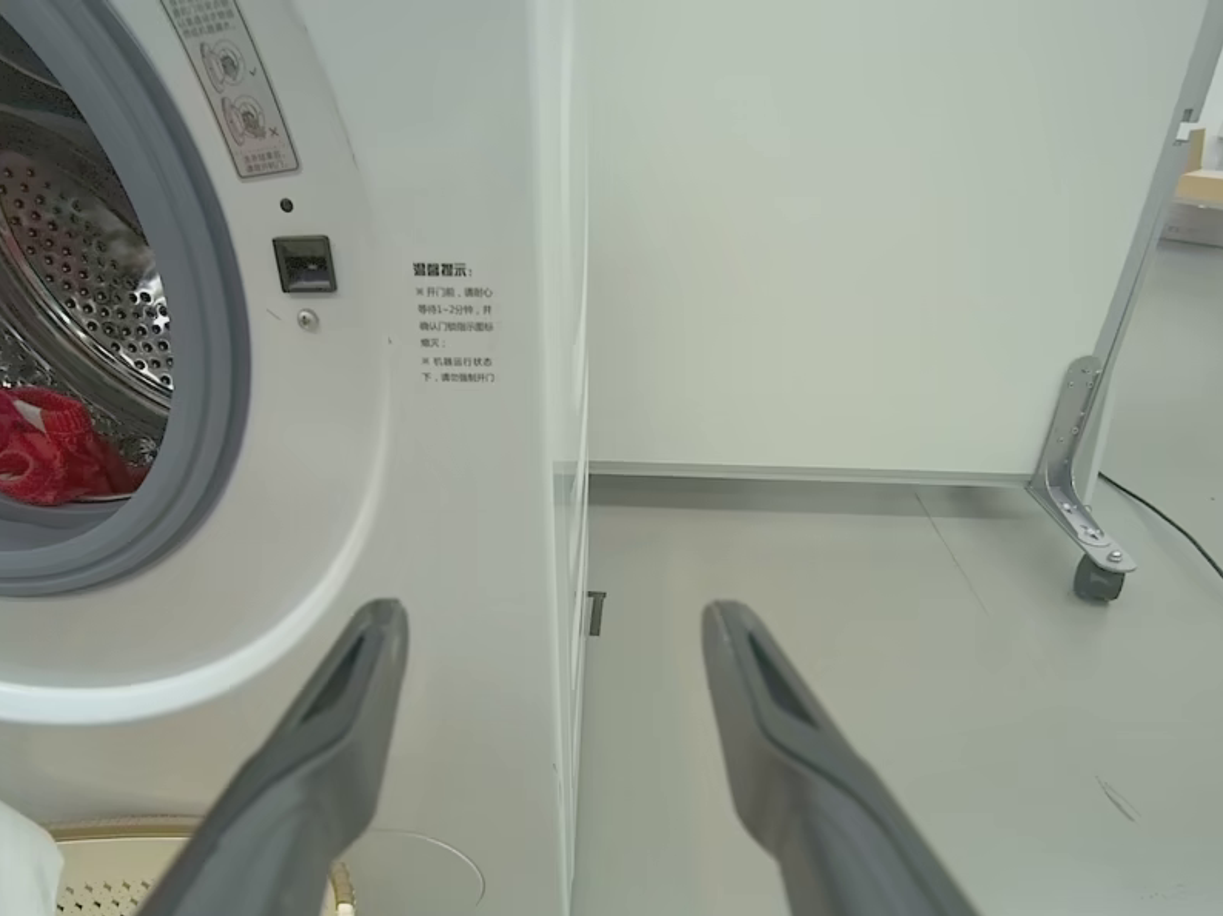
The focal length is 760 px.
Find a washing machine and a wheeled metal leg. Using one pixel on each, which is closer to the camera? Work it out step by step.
Washing machine: at (207, 213), depth ~ 26.5 cm
Wheeled metal leg: at (1103, 567), depth ~ 76.7 cm
Comparison: 26.5 < 76.7
Closer to the camera: washing machine
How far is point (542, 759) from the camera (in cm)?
38.3
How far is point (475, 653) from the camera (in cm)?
34.6
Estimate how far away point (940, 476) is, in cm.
90.4
